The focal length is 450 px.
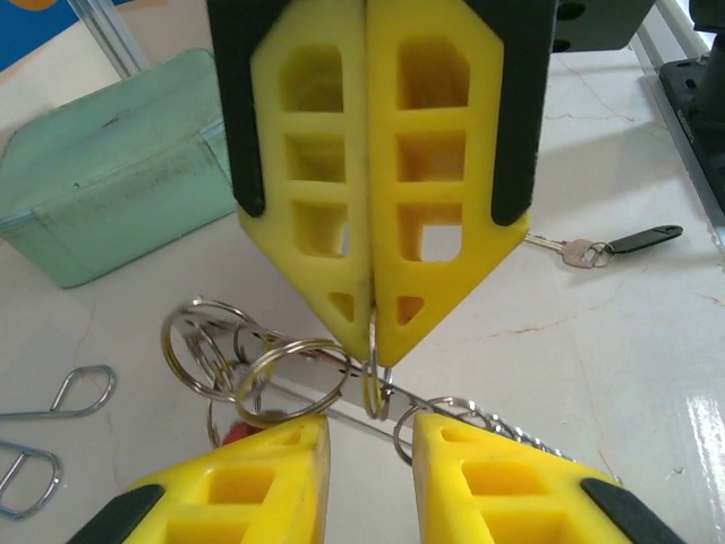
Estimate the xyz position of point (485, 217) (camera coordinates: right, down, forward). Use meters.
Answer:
(0.019, -0.008, 0.069)

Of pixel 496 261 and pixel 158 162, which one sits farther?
pixel 158 162

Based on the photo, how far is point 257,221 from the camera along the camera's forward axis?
0.260 ft

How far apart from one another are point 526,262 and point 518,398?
0.334 feet

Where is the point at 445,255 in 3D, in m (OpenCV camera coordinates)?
(0.061, -0.012, 0.329)

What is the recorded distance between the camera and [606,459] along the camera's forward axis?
214mm

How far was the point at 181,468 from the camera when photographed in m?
0.071

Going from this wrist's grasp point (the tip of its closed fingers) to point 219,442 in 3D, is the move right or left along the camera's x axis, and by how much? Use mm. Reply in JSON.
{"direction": "left", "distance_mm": 91}

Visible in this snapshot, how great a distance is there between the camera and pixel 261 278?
0.367m

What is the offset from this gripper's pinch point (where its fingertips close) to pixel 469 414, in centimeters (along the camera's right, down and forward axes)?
(5.6, 4.3, 14.7)

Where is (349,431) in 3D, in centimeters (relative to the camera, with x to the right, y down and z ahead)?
(-0.8, 9.3, 25.8)

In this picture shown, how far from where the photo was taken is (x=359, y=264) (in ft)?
0.254

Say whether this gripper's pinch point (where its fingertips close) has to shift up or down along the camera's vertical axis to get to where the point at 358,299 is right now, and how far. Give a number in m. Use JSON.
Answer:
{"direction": "up", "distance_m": 0.030}

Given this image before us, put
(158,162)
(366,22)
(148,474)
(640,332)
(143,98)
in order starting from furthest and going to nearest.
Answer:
(143,98) > (158,162) > (148,474) > (640,332) > (366,22)

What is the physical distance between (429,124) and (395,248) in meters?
0.020

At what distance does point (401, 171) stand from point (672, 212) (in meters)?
0.311

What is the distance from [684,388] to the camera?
0.226 m

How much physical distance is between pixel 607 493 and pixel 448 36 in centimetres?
6.7

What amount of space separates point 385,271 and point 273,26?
42 millimetres

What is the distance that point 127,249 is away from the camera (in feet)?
1.367

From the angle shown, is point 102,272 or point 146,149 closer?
point 146,149

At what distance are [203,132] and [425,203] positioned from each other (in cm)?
36.6

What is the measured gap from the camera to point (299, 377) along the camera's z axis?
0.945 ft

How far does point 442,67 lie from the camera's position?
0.069 m

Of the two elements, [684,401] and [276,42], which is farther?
[684,401]

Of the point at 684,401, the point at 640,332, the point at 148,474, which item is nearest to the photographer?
the point at 684,401

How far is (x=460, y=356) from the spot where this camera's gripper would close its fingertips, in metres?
0.189
